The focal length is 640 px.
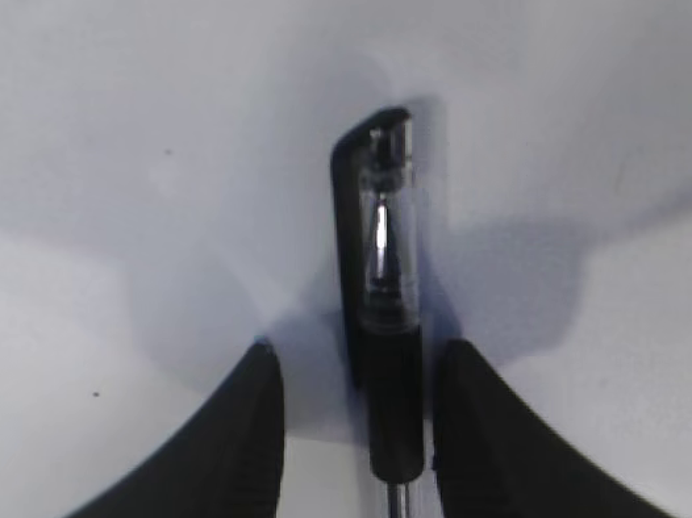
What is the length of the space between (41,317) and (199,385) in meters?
0.030

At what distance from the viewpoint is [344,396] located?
4.91 inches

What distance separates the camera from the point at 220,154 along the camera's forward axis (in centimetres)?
10.5

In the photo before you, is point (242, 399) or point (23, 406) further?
point (23, 406)

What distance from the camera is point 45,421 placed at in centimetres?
12.8

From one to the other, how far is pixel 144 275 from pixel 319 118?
0.042 metres

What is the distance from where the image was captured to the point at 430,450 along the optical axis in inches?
5.08

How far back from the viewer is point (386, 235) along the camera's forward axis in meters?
0.103

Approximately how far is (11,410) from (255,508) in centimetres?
6.1

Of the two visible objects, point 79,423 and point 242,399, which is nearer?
point 242,399

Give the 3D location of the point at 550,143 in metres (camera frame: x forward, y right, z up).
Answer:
(0.103, 0.033, 0.019)

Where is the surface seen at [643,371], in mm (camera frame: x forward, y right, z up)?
(121, 56, -21)

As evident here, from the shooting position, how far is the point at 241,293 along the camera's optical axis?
0.116 m

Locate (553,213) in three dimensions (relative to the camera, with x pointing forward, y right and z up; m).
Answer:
(0.109, 0.035, 0.008)

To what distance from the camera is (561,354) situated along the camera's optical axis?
120mm

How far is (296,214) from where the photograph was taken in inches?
4.30

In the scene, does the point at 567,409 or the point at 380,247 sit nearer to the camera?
the point at 380,247

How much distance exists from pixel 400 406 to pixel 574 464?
0.136ft

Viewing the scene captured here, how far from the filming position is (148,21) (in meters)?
0.096

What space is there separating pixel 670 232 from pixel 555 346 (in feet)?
0.093

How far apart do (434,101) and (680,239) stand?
0.162 ft
